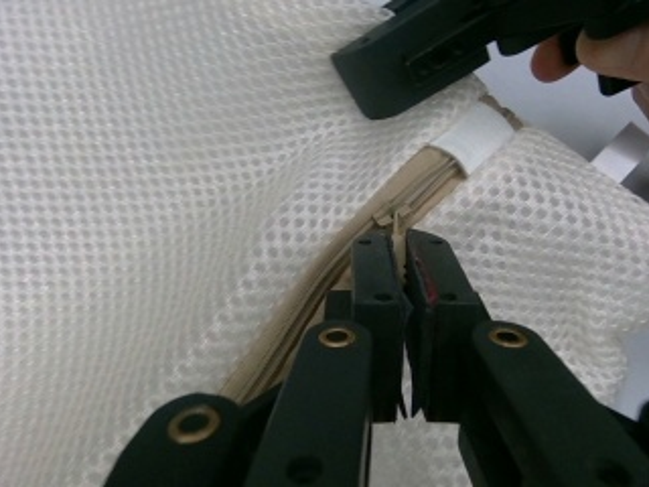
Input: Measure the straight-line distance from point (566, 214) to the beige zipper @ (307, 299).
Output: approx. 8.1cm
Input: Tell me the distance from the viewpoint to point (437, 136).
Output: approx. 14.2cm
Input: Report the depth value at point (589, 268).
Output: approx. 12.1cm
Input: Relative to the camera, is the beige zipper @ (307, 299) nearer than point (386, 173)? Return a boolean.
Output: true
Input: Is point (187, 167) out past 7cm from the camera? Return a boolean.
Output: true
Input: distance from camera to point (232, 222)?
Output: approx. 14.6cm
